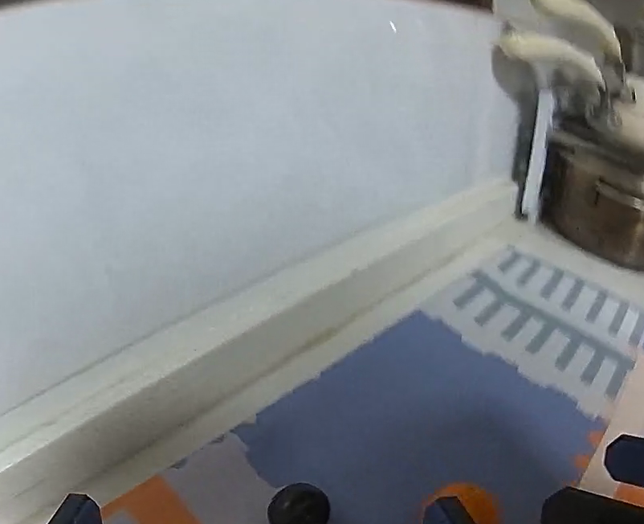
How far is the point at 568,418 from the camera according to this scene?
29.5cm

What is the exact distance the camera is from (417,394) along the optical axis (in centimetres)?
31.0

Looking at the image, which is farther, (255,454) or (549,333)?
(549,333)

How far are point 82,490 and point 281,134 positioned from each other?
23.4cm

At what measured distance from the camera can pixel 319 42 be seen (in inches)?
11.23

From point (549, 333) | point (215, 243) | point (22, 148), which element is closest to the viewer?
point (22, 148)

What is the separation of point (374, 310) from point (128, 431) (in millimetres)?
213

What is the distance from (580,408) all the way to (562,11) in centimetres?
36.0

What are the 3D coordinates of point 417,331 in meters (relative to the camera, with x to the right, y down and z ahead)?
(0.073, 0.051, 0.370)

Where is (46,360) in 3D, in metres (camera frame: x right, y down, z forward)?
(-0.136, 0.044, 0.215)

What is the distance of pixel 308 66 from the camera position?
284mm

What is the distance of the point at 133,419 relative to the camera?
24.9 cm

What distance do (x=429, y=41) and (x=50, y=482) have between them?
404 millimetres

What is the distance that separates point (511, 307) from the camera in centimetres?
41.0

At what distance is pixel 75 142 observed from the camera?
195 millimetres

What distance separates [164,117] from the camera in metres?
0.226

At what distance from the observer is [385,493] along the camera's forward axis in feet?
0.793

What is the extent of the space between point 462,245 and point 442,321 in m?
0.136

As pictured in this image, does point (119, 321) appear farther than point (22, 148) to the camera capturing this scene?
Yes

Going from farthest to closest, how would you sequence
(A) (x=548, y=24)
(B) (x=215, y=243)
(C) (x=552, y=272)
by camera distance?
1. (A) (x=548, y=24)
2. (C) (x=552, y=272)
3. (B) (x=215, y=243)

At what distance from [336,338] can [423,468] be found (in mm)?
124

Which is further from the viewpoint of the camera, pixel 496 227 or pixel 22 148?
pixel 496 227

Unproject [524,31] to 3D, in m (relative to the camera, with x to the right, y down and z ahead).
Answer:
(0.223, -0.260, 0.468)
